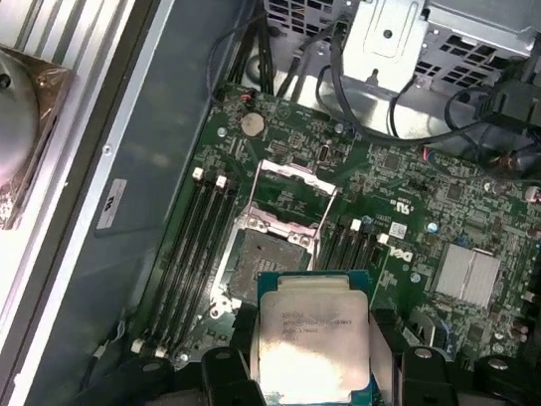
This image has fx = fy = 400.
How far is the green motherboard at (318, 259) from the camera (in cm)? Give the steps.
True size ~ 30.7 cm
Edges: (174, 210), (527, 331)
Size in pixels = sqrt((527 - 174)**2 + (331 - 210)**2) = 373 px
Distance = focal length * true size / size in pixels = 400 * 30.7 / 373 = 32.9 cm
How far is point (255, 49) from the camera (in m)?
0.363
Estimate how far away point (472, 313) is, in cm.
32.5
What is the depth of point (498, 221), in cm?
32.9
